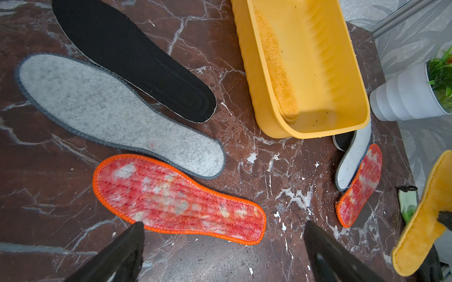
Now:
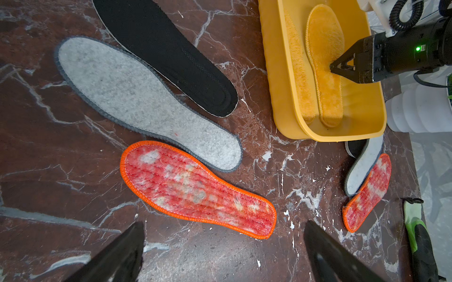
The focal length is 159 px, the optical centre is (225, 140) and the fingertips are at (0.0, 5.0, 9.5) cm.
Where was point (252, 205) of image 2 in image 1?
[238, 210]
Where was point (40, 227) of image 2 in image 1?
[5, 257]
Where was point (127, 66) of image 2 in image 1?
[95, 80]
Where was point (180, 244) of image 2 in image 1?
[164, 259]
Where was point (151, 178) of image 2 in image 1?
[127, 192]
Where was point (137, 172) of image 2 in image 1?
[112, 189]
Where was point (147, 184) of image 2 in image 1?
[123, 200]
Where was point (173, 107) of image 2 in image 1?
[148, 117]
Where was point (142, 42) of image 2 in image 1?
[111, 54]
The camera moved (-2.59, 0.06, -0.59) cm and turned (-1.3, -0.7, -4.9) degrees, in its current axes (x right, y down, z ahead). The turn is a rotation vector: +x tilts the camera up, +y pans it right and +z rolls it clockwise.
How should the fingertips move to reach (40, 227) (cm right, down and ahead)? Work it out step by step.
In image 1: (5, 257)
Lens distortion: small
With the camera's turn undone = (5, 257) rotated by (1.3, 0.7, 4.9) degrees = (5, 231)
Shift in x = 5 - 40 = -35 px
Pixels from centre = 5 - 225 = -220 px
Depth = (focal length * move right - pixels from centre * move ahead) / shift = (159 * (-2.59) - (-220) * (-0.59)) / (-35) = (-411.81 - 129.8) / (-35) = -541.61 / (-35) = 15.5 cm
Right of the camera: about -18.1 cm
Down from the camera: about 8.0 cm
From the fingertips = (right, down, depth) - fingertips = (-18.1, 8.0, 15.5) - (0.0, 5.0, 9.5) = (-18.1, 3.0, 6.0) cm
Between the fingers? no
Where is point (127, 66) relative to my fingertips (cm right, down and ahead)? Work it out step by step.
In image 1: (95, 80)
Lens distortion: small
With the camera's turn undone = (95, 80) rotated by (1.3, 0.7, 4.9) degrees = (103, 66)
Shift in x = 103 - 127 = -24 px
Pixels from centre = 103 - 225 = -122 px
Depth = (focal length * move right - pixels from centre * move ahead) / shift = (159 * (-2.59) - (-122) * (-0.59)) / (-24) = (-411.81 - 71.98) / (-24) = -483.79 / (-24) = 20.2 cm
Right of the camera: about -12.5 cm
Down from the camera: about -8.8 cm
From the fingertips = (right, down, depth) - fingertips = (-12.5, -8.8, 20.2) - (0.0, 5.0, 9.5) = (-12.5, -13.8, 10.7) cm
Between the fingers? no
